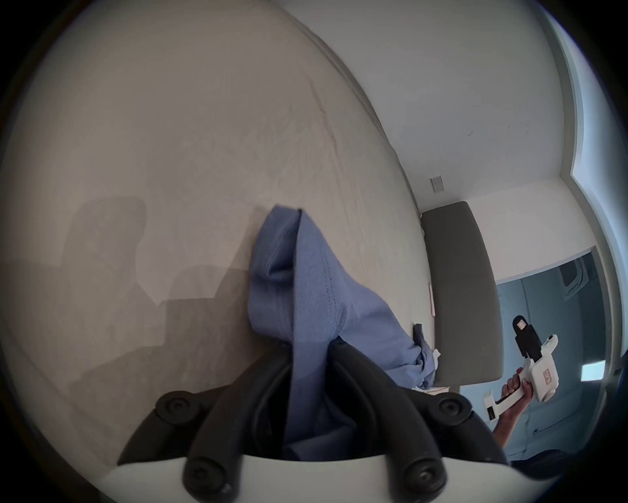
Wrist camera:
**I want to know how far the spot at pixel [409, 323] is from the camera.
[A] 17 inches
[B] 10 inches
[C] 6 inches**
A

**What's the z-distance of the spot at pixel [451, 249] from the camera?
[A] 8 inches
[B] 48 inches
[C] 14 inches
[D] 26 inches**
B

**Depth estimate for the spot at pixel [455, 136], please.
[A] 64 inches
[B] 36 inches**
B

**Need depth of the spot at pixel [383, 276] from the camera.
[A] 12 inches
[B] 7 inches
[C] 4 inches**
A

